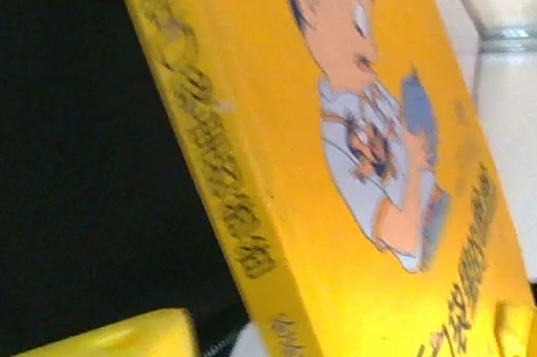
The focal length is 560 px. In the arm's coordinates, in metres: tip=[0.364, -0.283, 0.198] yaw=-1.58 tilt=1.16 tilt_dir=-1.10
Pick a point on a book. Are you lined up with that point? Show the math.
Book: at (413, 284)
Going straight down, the gripper lands at: (323, 332)
Gap right in the picture ≈ 0.043 m
Gap up in the picture ≈ -0.003 m
Picture right, in the arm's axes = (cos(yaw), sin(yaw)) = (cos(-1.58), sin(-1.58)) = (-0.009, -1.000)
Picture up, in the arm's axes = (-sin(yaw), cos(yaw)) = (1.000, -0.009)
Move = gap right × picture right + gap up × picture up = 0.043 × (-0.009, -1.000) + (-0.003) × (1.000, -0.009) = (-0.003, -0.043) m
New position = tip + move = (0.364, -0.283) + (-0.003, -0.043) = (0.361, -0.326) m
Length of the move = √((-0.003)² + (-0.043)²) = 0.043 m
Lined up (within 0.02 m)? 0.043 ≥ 0.02, so no
